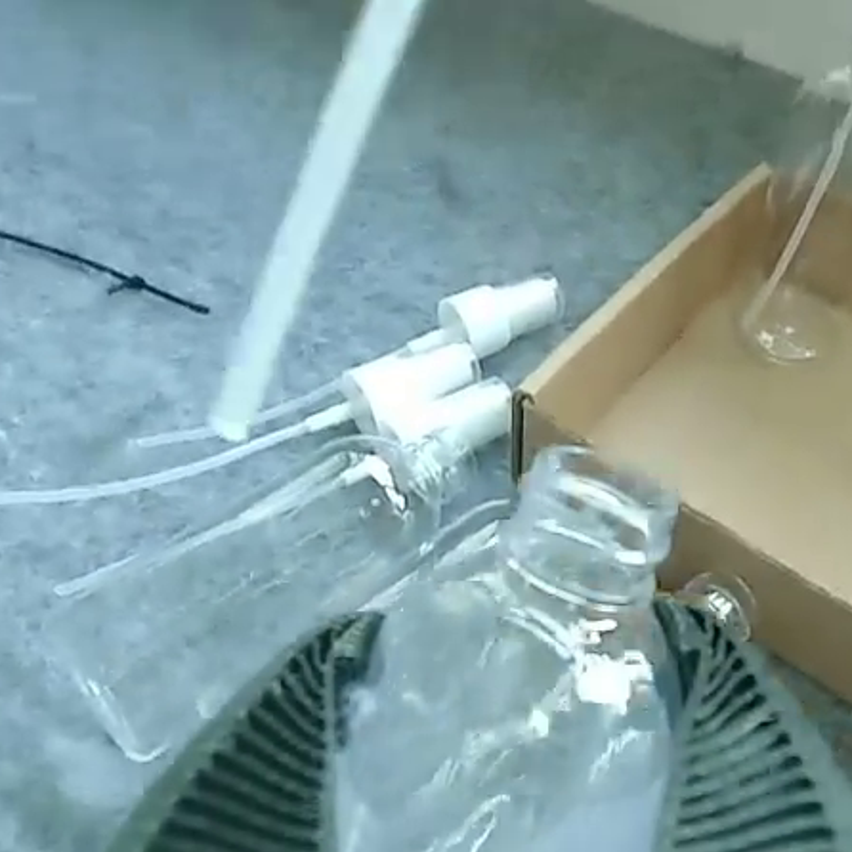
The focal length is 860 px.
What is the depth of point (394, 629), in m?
0.114
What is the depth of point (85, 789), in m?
0.203
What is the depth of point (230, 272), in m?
0.324
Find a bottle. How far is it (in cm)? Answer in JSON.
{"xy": [507, 759], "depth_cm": 10.8}
